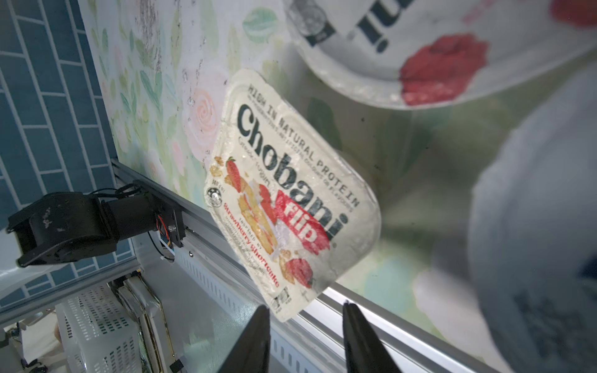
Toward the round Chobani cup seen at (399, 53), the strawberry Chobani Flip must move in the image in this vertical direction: up.
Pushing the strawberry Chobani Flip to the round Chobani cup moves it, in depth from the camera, closer
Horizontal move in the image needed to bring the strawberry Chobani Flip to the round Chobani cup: right.
